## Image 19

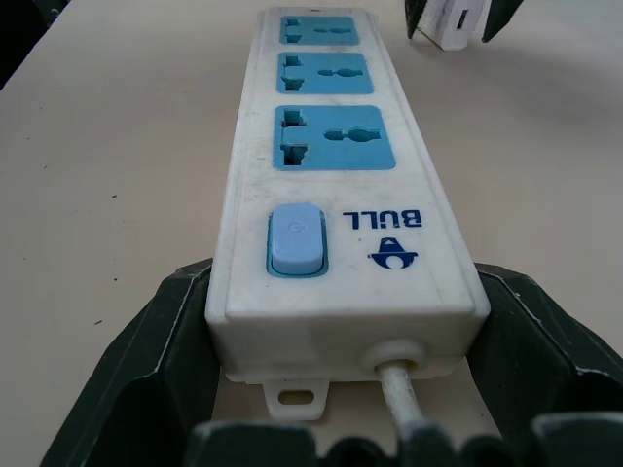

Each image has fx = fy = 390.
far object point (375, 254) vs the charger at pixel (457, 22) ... The charger at pixel (457, 22)
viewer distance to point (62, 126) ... 16.4 centimeters
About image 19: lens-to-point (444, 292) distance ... 7.2 centimeters
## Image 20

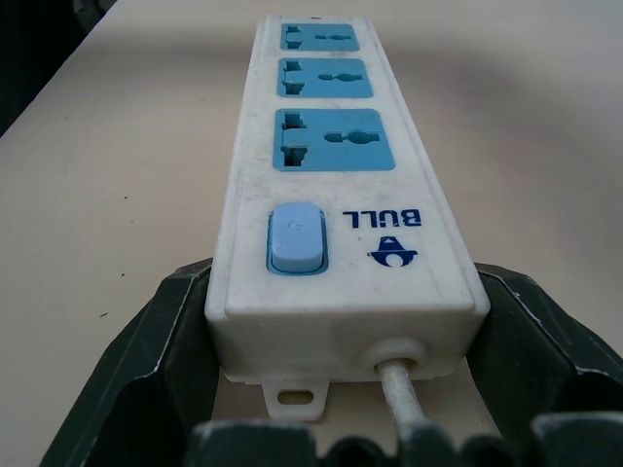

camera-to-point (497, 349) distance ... 7.2 centimeters
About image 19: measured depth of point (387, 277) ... 7.4 centimeters
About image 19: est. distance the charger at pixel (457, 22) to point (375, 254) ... 22.2 centimeters
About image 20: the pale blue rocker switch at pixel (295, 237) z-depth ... 7.6 centimeters
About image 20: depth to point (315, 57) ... 14.7 centimeters
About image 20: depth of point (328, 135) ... 10.9 centimeters
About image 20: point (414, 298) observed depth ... 7.1 centimeters
